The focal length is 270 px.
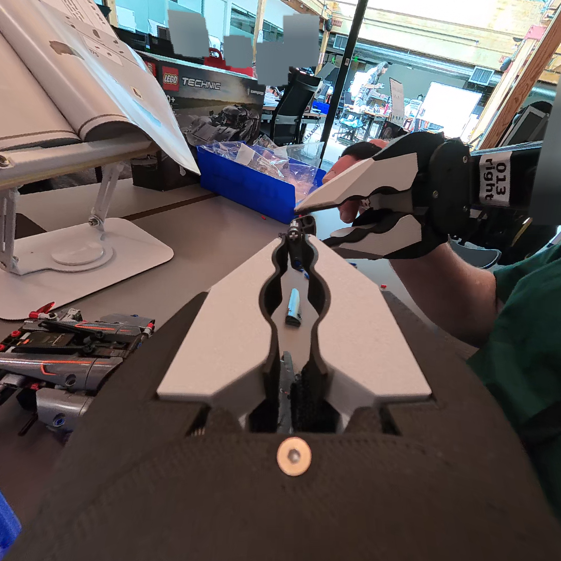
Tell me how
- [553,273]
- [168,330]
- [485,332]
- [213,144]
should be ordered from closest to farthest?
[168,330] < [553,273] < [485,332] < [213,144]

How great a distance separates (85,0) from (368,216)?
0.543 m

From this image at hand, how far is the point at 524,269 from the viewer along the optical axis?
34.7 centimetres

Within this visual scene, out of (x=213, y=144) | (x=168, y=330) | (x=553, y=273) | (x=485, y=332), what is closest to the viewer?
(x=168, y=330)

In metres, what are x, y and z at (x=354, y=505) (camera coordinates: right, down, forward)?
(0.012, 0.035, 0.045)

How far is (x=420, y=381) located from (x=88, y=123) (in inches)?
14.98

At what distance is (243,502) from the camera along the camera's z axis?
0.152 feet

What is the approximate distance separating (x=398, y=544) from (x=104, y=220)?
1.980ft

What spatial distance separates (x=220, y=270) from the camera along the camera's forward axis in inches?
18.72

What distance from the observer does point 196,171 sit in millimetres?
477

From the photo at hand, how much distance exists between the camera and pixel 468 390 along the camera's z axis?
0.206ft

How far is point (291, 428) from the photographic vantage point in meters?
0.268

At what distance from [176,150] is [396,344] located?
0.479 m

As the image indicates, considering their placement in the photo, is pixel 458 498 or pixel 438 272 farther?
pixel 438 272

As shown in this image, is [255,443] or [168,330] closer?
[255,443]

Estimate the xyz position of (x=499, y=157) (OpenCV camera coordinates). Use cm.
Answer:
(16.1, -9.1, 18.7)

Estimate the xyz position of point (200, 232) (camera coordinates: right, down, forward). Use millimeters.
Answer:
(-159, -100, 557)

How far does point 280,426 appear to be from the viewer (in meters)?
0.266

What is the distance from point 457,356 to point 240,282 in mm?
71

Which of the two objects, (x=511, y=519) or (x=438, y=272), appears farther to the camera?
(x=438, y=272)

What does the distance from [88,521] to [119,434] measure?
15 mm

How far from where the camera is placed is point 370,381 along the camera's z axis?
0.217 ft

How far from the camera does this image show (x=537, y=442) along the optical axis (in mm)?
219
